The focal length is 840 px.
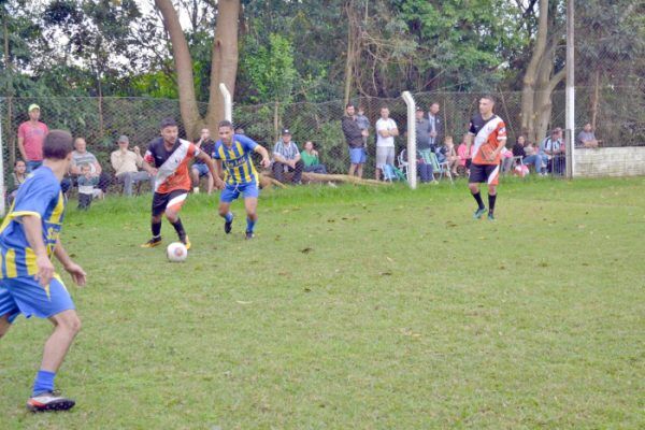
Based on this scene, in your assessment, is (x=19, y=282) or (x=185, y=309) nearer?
(x=19, y=282)

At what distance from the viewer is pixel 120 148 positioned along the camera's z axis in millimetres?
16469

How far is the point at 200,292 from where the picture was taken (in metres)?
8.02

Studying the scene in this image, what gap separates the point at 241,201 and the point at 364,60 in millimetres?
8042

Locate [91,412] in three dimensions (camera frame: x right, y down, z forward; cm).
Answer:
(-134, 114, 488)

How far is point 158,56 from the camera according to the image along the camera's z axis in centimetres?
2427

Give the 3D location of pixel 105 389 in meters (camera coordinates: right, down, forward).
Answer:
(-1.35, 1.09, 5.27)

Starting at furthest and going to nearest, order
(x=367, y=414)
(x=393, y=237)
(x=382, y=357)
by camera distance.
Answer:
(x=393, y=237), (x=382, y=357), (x=367, y=414)

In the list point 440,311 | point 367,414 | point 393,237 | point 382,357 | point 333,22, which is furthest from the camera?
point 333,22

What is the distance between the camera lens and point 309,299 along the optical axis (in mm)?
7625

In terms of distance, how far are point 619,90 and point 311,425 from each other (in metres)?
20.5

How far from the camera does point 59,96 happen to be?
67.2 ft

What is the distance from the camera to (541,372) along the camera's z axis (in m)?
5.38

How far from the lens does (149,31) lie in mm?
23906

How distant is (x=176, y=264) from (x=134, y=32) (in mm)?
15533

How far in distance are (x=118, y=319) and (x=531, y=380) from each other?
3488 millimetres

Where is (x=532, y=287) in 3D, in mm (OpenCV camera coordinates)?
(1969, 680, 7891)

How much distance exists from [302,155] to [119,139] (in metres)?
4.16

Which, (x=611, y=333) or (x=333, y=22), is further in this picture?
(x=333, y=22)

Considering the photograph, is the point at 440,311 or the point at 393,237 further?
the point at 393,237

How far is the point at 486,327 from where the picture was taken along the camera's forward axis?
6.48 meters

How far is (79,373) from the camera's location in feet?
18.4

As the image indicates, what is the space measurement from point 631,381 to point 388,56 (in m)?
18.3
